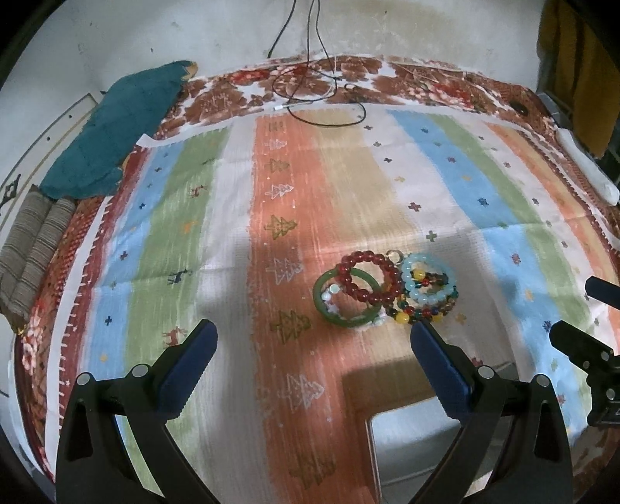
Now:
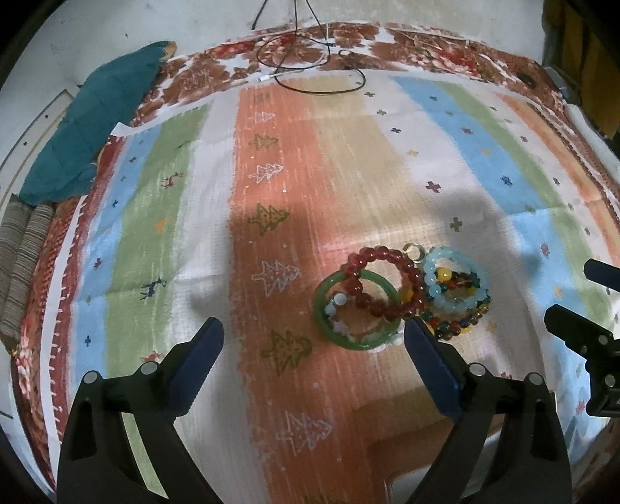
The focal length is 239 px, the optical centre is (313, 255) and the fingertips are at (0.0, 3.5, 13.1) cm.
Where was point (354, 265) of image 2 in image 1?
[346, 263]
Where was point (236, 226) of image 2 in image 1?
[254, 231]
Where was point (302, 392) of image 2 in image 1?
[301, 358]
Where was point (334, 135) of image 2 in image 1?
[335, 163]
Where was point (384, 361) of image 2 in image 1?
[368, 338]
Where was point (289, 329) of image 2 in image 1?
[293, 309]
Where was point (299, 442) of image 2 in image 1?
[296, 400]
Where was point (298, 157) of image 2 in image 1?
[305, 180]
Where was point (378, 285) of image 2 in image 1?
[364, 281]
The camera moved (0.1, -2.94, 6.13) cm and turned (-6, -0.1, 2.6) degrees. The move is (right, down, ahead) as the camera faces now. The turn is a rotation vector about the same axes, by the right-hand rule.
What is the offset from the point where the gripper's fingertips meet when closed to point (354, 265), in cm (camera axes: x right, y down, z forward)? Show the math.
Match in image 1: (346, 263)
Lens distortion: small
With the camera's turn undone = (346, 263) rotated by (6, 0.1, -2.6) degrees = (346, 236)
Shift in y = 236 − 265 = -29 px
Pixels from centre = 236 − 255 = -19 px
Depth = (focal length × move down − pixels from centre × move ahead) ÷ shift = (239 × (-2.94) − (-19) × 6.13) ÷ (-29) = (-702.66 − (-116.47)) ÷ (-29) = -586.19 ÷ (-29) = 20.2 cm
Right of the camera = (x − centre x) × depth ÷ focal length = (354 − 313) × 20.2 ÷ 239 = 3.5 cm
Down from the camera = (y − centre y) × depth ÷ focal length = (265 − 255) × 20.2 ÷ 239 = 0.8 cm
Offset = (right, down, depth) − fingertips = (3.5, 0.8, 20.2) − (0.0, 3.5, 13.1) = (3.5, -2.7, 7.1) cm
Between the fingers? no
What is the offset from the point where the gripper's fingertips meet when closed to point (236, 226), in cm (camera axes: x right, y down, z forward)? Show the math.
Match in image 1: (254, 231)
Lens distortion: small
With the camera's turn undone = (254, 231) rotated by (6, 0.1, -2.6) degrees = (252, 208)
Shift in y = 208 − 226 = -18 px
Pixels from centre = 208 − 255 = -47 px
Depth = (focal length × move down − pixels from centre × move ahead) ÷ shift = (239 × (-2.94) − (-47) × 6.13) ÷ (-18) = (-702.66 − (-288.11)) ÷ (-18) = -414.55 ÷ (-18) = 23.0 cm
Right of the camera ≈ -7.8 cm
Down from the camera ≈ -2.9 cm
Offset = (right, down, depth) − fingertips = (-7.8, -2.9, 23.0) − (0.0, 3.5, 13.1) = (-7.8, -6.4, 9.9) cm
Between the fingers? no
